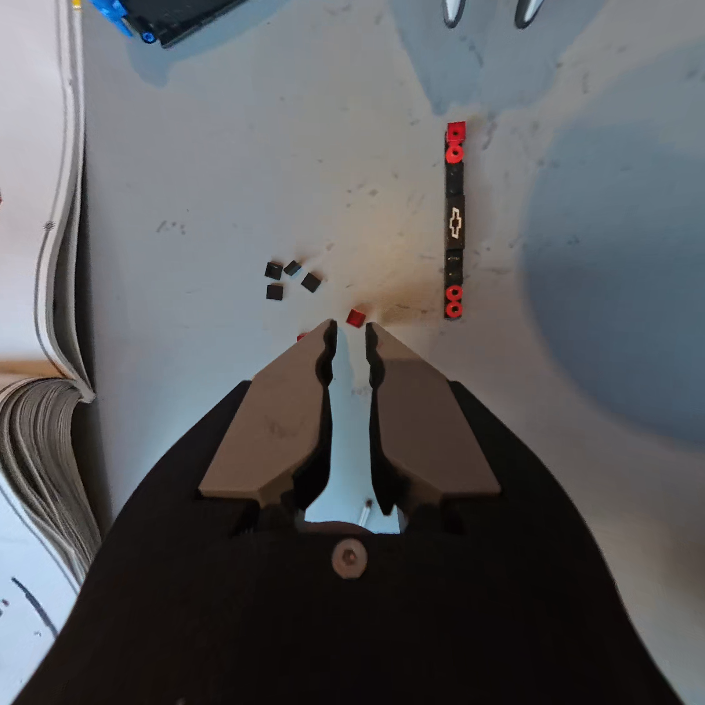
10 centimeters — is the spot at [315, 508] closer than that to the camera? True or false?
false
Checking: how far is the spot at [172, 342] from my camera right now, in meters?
0.174 meters
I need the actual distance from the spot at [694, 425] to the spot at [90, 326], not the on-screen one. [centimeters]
33.0 centimeters
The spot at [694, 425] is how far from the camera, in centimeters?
14.3 centimeters
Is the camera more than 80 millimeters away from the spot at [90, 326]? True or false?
true
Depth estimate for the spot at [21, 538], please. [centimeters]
15.8 centimeters
